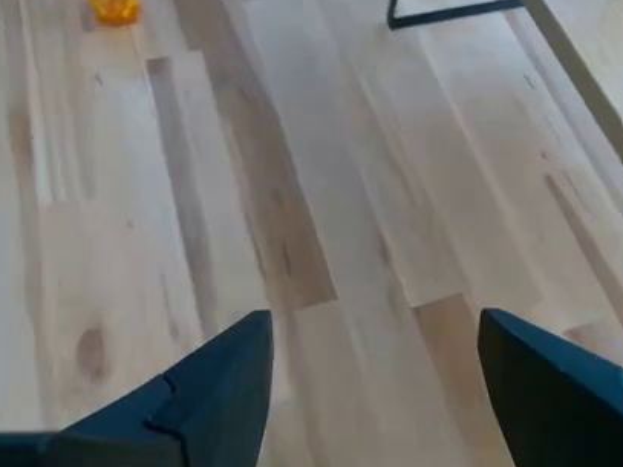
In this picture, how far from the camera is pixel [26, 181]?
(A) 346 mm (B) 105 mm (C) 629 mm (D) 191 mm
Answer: A
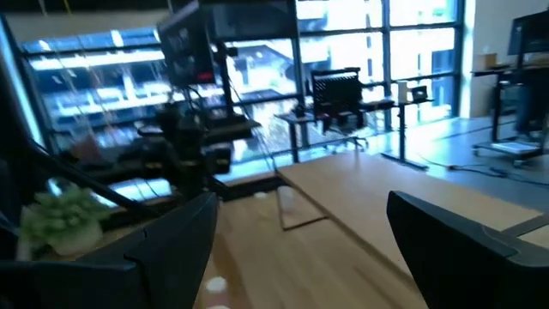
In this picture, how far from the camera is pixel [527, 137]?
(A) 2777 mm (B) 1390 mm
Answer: A
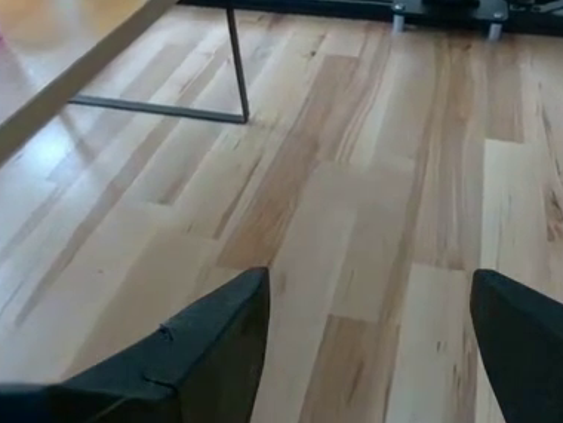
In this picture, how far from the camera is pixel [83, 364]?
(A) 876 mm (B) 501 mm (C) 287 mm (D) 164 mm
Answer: C
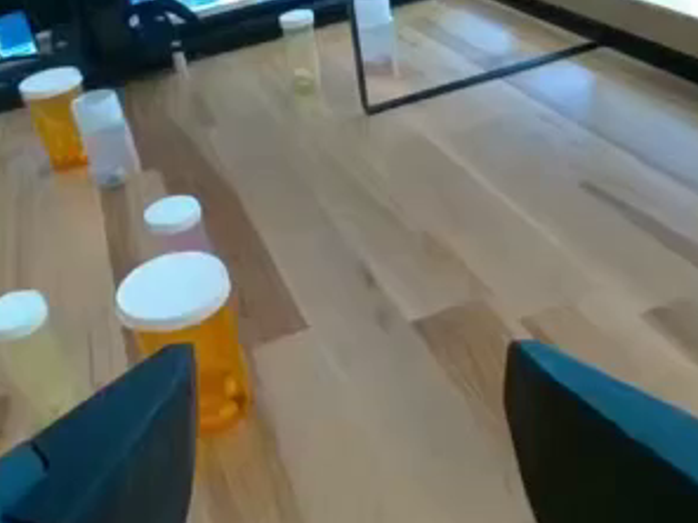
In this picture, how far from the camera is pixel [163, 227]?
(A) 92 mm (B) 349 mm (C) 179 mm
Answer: B
